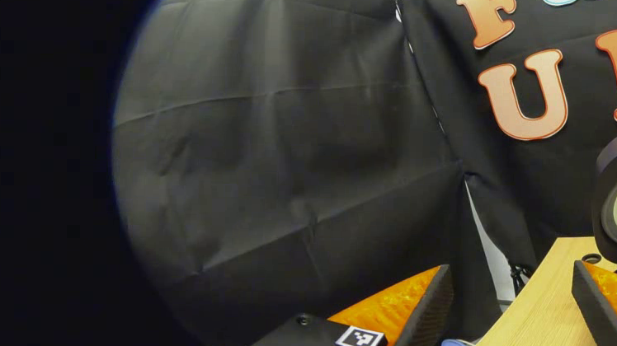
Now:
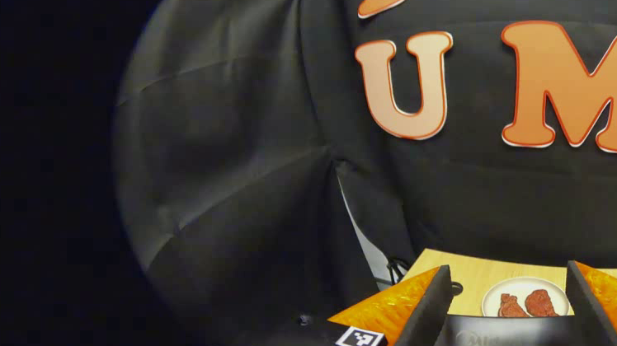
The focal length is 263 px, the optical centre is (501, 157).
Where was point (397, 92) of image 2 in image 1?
[522, 103]
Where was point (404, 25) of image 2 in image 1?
[517, 49]
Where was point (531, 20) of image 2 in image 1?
[612, 30]
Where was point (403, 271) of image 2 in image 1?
[527, 280]
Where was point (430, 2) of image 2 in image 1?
[533, 30]
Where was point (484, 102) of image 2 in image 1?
[595, 95]
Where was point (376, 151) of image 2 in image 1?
[499, 163]
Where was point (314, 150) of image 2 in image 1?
[448, 162]
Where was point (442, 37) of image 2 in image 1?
[553, 53]
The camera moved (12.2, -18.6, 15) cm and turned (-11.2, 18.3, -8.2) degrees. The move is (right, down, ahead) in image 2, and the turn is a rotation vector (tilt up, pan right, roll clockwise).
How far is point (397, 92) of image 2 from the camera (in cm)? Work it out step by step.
Match in image 1: (522, 103)
Lens distortion: too large to triangulate
Depth by eye: about 64.6 cm
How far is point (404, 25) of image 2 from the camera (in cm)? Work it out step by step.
Match in image 1: (517, 49)
Lens distortion: too large to triangulate
Depth by eye: about 55.6 cm
